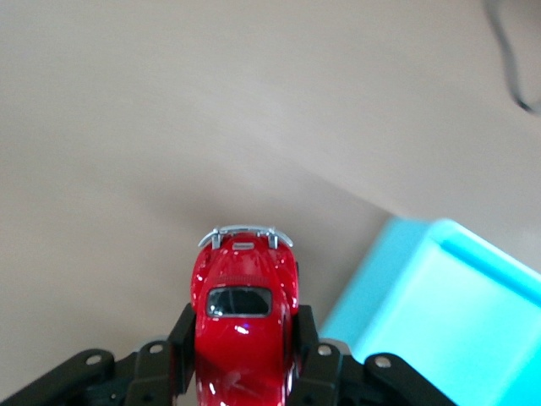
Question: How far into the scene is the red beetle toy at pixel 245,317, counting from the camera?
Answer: About 12.3 cm

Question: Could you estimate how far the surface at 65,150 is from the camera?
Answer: About 33.1 cm

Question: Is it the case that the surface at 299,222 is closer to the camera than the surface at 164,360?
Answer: No

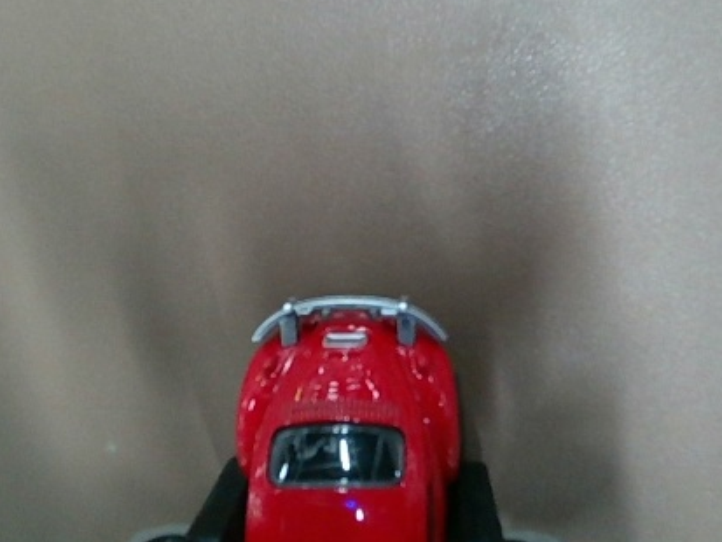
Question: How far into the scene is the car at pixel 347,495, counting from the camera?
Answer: About 12.2 cm

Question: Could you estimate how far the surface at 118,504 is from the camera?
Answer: About 17.1 cm

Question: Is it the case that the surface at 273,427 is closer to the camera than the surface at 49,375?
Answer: Yes

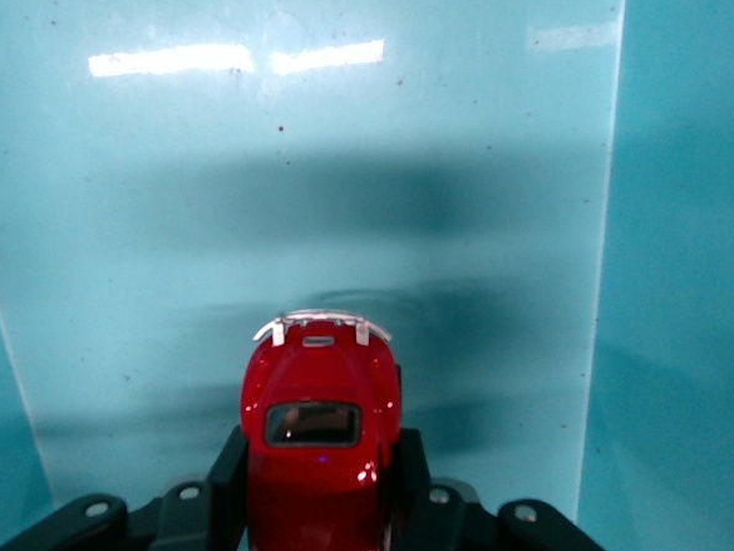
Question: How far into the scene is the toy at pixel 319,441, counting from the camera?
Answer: About 12.3 cm

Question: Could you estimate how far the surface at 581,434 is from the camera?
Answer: About 20.8 cm

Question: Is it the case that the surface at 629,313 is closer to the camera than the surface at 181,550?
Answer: No

